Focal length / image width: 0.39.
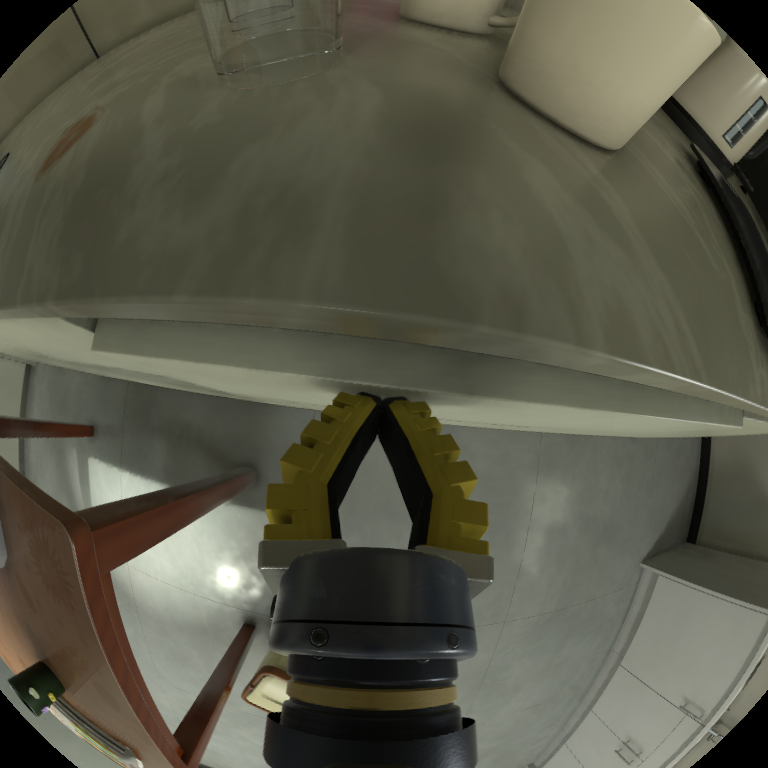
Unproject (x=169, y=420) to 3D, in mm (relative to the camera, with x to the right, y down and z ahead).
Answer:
(-772, 131, 865)

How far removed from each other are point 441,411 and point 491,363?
9.1 centimetres

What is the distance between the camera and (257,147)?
0.215 ft

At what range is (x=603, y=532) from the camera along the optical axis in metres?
0.93

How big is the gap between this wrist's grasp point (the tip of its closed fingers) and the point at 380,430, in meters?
0.007

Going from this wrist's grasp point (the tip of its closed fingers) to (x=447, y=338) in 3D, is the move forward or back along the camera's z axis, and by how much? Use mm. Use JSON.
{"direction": "back", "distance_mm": 51}

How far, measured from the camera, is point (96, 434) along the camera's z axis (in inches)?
32.24

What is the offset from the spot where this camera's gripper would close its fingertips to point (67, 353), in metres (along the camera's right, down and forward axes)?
(-0.367, -0.057, 0.080)

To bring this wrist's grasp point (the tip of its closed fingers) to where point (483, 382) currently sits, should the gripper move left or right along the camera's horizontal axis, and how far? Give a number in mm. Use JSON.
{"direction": "right", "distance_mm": 39}

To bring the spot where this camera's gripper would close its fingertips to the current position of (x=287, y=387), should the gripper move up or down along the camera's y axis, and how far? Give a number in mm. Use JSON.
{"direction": "up", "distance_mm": 19}

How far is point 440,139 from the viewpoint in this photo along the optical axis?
71 mm

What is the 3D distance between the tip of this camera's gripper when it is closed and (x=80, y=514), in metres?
0.44

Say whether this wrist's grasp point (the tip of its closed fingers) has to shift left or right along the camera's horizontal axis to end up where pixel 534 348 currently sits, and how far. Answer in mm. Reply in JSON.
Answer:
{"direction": "right", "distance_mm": 40}

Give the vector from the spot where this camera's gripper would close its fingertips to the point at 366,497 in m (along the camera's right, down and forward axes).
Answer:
(-0.054, 0.339, 0.771)

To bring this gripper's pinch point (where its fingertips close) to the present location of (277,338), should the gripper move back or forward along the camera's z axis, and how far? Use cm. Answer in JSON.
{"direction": "back", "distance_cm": 1.7}

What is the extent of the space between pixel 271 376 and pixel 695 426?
30.4 cm

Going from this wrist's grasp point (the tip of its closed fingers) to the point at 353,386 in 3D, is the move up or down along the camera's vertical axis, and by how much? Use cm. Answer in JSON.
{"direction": "up", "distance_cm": 2.0}

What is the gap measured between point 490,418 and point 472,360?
0.13 metres

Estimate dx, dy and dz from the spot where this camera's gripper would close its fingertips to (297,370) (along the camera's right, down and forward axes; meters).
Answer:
(-0.029, -0.026, -0.018)

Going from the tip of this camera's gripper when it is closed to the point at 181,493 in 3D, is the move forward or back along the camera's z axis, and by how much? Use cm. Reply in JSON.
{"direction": "forward", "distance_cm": 32.7}
